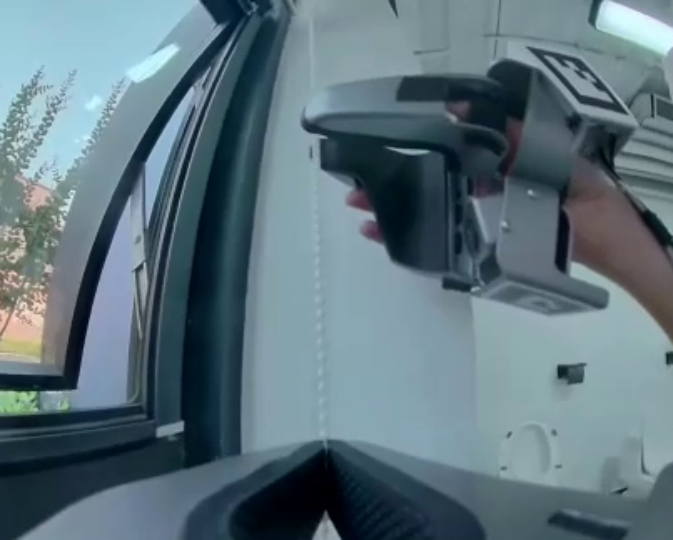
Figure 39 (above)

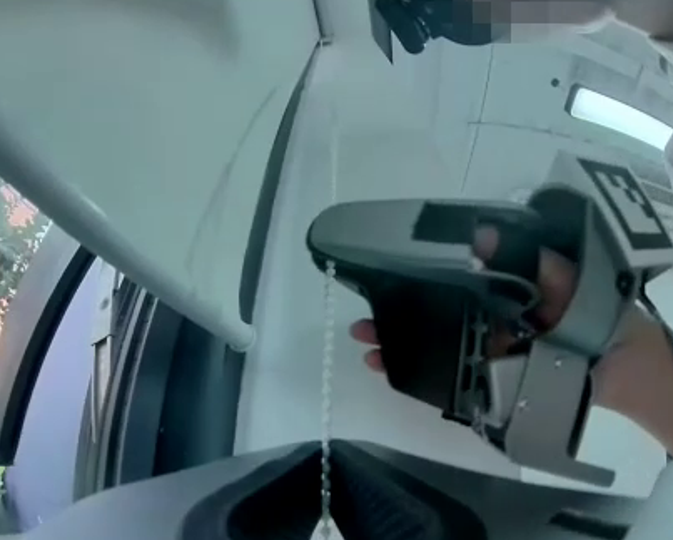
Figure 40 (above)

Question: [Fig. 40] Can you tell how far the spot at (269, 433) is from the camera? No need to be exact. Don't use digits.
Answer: one hundred seventy millimetres

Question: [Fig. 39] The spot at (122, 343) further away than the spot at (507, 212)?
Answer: yes

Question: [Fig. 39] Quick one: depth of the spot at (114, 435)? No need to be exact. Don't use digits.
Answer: one hundred twenty-four millimetres

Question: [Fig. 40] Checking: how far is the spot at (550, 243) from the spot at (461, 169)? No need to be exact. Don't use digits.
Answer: two thousand fifty-four millimetres

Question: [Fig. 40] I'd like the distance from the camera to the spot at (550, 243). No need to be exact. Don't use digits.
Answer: ninety-three millimetres

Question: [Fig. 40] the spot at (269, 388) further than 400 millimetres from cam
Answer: no

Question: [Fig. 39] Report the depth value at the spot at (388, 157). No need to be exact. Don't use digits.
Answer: one hundred fifty-three millimetres

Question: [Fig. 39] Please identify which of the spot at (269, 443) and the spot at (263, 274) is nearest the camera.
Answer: the spot at (269, 443)

